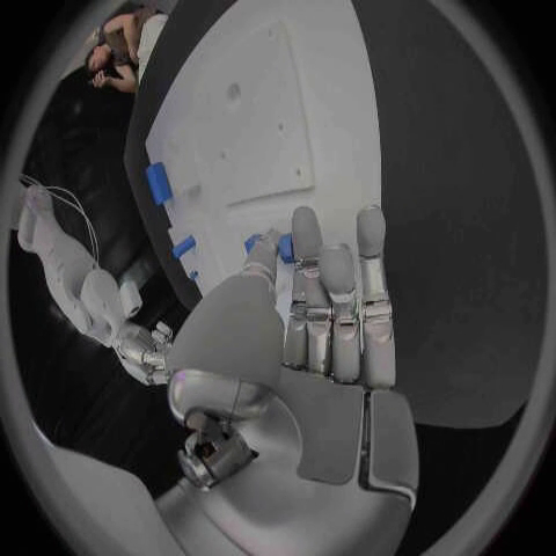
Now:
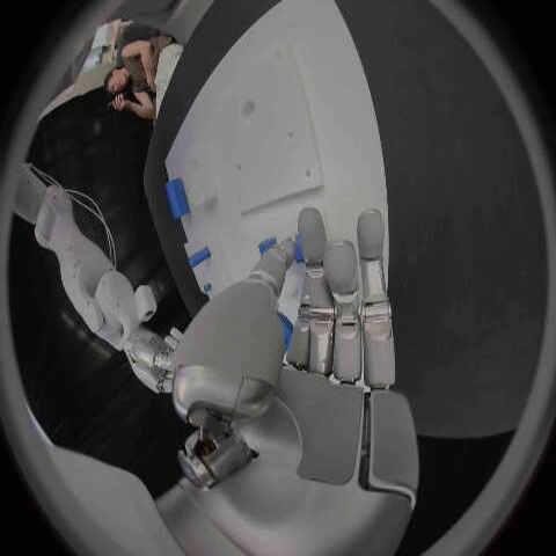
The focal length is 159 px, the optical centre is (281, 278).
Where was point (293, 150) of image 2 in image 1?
[284, 144]
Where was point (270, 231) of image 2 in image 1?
[259, 225]
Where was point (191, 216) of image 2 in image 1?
[174, 202]
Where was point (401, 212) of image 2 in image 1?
[395, 221]
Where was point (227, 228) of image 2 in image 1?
[212, 218]
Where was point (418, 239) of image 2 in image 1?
[410, 248]
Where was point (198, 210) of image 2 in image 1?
[182, 197]
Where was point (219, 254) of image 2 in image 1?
[205, 243]
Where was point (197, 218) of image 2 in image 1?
[181, 205]
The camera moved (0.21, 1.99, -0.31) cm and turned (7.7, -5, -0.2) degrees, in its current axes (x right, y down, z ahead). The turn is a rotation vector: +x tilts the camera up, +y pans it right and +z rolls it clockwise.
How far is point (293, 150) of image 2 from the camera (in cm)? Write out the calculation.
In image 1: (284, 144)
Lens distortion: too large to triangulate
Depth ≈ 11.9 cm
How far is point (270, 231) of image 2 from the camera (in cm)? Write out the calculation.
In image 1: (259, 225)
Lens distortion: too large to triangulate
Depth ≈ 17.7 cm
